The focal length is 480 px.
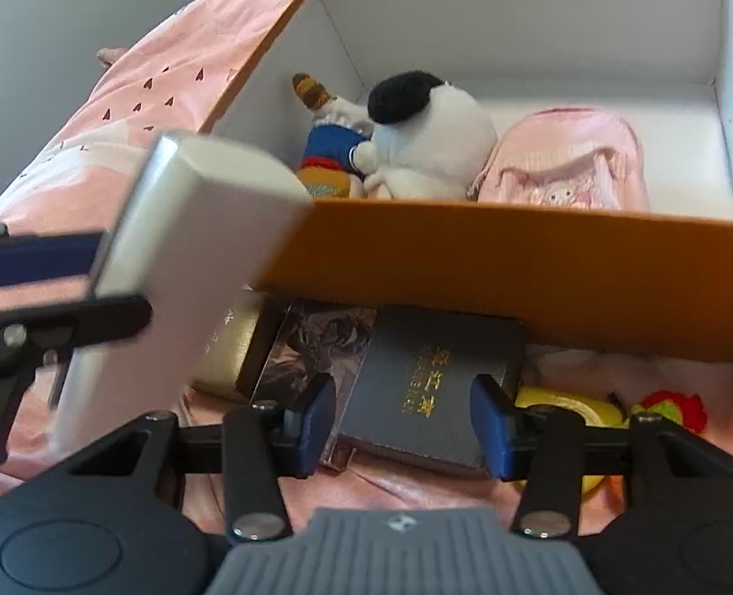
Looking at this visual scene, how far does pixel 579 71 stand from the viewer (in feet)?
0.998

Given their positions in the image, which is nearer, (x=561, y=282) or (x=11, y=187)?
(x=561, y=282)

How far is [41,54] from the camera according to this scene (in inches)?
40.26

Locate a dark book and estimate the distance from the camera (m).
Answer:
[438, 384], 0.213 m

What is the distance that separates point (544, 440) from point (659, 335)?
142 mm

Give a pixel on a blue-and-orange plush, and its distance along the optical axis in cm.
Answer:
(327, 155), 28.7 cm

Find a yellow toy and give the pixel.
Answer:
[568,406]

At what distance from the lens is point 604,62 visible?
0.287m

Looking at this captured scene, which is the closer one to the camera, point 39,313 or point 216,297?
point 39,313

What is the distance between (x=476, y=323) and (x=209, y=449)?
15.3 cm

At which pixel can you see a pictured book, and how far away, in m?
[315, 344], 0.262 m

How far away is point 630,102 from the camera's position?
282 millimetres

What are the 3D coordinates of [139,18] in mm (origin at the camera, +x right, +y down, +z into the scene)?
(-740, -863, 1239)

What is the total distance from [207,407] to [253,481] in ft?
0.730

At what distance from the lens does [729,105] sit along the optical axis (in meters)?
0.224

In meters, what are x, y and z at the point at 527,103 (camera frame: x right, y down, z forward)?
(0.114, -0.139, 0.318)

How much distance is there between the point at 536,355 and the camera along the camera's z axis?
0.764 feet

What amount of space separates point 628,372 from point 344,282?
146 mm

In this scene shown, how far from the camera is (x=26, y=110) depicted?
1.048 meters

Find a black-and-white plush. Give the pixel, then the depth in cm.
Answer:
(430, 123), 22.7 cm

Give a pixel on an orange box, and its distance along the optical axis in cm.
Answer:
(542, 259), 16.6 cm

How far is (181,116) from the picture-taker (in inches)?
17.60
